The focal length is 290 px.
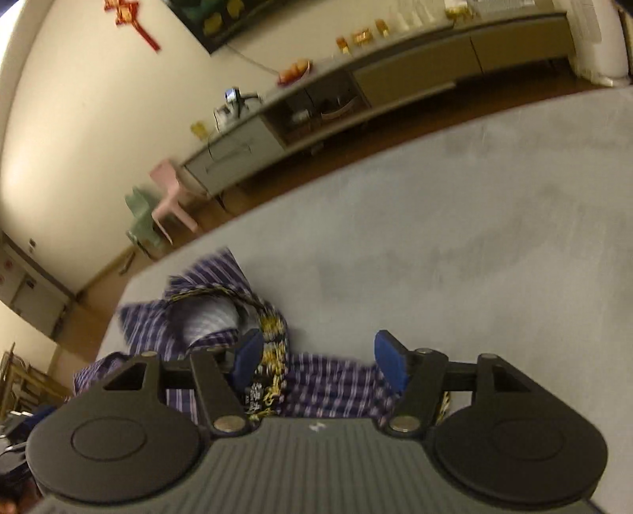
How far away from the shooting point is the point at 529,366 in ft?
0.502

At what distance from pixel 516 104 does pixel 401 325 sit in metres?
1.471

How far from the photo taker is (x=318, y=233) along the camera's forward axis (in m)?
0.363

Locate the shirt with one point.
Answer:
(328, 384)

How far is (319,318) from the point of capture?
0.282 m

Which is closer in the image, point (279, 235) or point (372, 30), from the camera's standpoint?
point (279, 235)

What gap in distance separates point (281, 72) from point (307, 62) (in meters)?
0.211

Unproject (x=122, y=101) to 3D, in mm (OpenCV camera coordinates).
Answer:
(-1466, -1274, 1541)

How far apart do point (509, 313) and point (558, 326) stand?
4.1 centimetres

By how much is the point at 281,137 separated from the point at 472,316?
60.19 inches

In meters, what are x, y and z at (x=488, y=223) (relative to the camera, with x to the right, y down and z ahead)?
(0.153, -0.045, 0.236)

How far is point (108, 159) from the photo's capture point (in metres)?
1.953

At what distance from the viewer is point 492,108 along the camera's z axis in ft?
3.593

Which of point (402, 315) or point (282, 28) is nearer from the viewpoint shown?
point (402, 315)

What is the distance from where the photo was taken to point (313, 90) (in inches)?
55.35

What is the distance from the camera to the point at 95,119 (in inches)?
64.33

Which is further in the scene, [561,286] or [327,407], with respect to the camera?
[327,407]

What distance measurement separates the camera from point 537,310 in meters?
0.170
